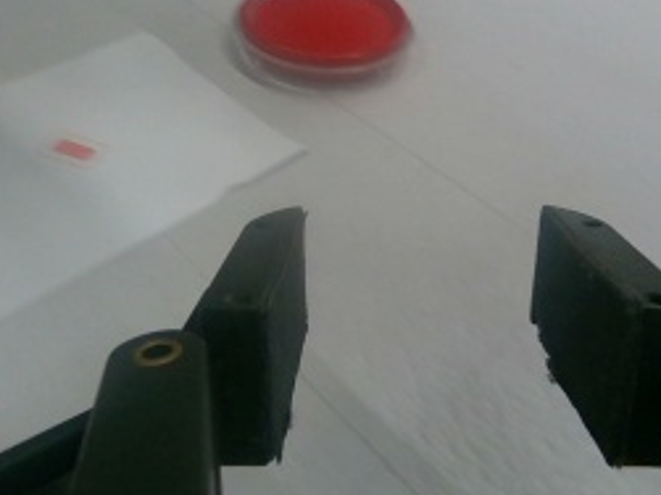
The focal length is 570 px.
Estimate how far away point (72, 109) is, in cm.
21.5
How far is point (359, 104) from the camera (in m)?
0.235
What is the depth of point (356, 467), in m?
0.135
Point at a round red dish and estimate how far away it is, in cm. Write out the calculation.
Position in the image: (322, 22)
Opposite edges: (240, 23), (406, 23)
Size in the image = 406 − 240 = 166 px
Physical size ≈ 7.2 cm
Distance from the camera = focal length × physical size / size in the image = 570 × 7.2 / 166 = 24.7 cm
